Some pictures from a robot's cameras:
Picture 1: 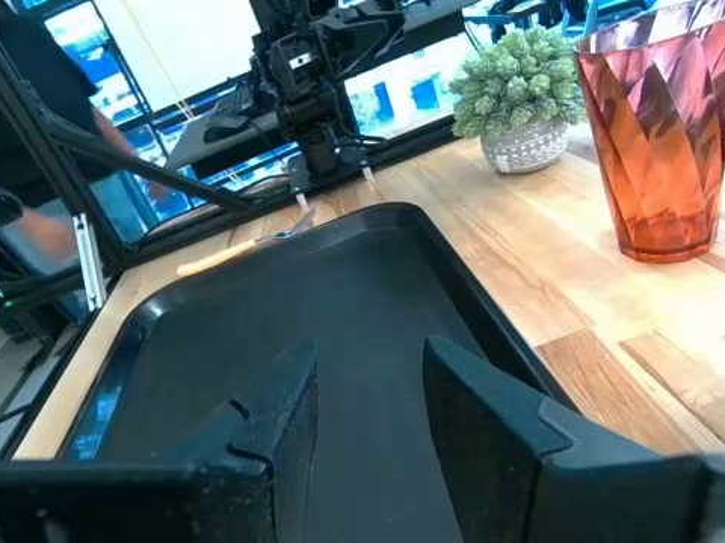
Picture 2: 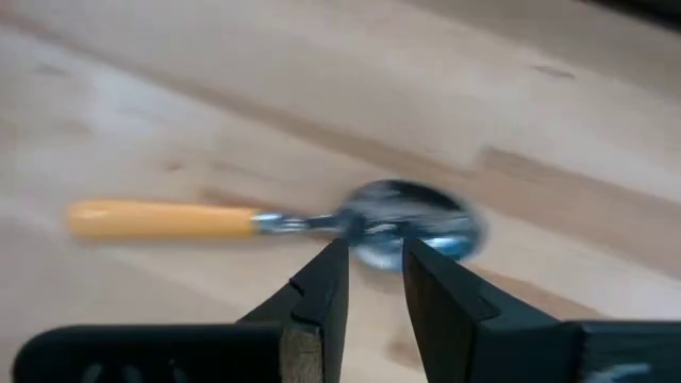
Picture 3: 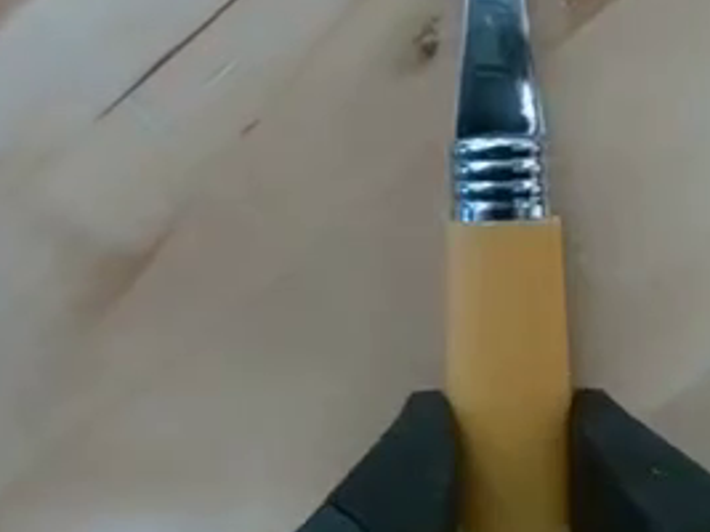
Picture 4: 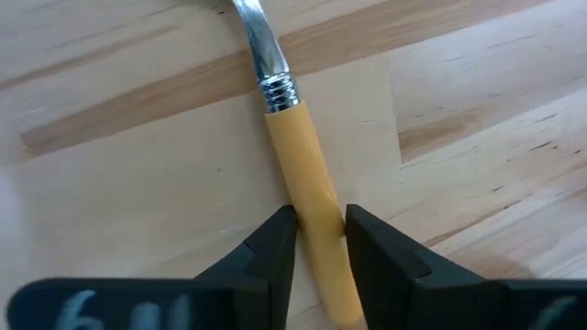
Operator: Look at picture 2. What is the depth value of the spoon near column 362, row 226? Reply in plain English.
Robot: The spoon near column 362, row 226 sits about 15.7 cm away.
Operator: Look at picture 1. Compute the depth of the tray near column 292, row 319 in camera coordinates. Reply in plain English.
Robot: Its depth is about 46.7 cm.
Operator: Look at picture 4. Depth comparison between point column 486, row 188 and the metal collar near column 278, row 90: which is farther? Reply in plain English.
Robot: Point column 486, row 188 is more distant.
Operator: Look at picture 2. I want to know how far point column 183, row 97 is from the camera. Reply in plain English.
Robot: The depth is 16.0 cm.
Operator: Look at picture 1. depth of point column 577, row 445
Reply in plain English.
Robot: It's 6.4 cm away.
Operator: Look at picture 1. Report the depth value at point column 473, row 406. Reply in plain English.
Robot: The depth is 7.9 cm.
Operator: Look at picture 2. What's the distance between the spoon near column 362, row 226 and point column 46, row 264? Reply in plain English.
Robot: Around 16.3 cm, point to point.
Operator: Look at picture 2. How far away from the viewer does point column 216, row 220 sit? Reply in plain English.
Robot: Point column 216, row 220 sits about 16.1 cm away.
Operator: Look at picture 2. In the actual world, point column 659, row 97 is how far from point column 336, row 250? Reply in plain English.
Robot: It's about 15.7 cm.
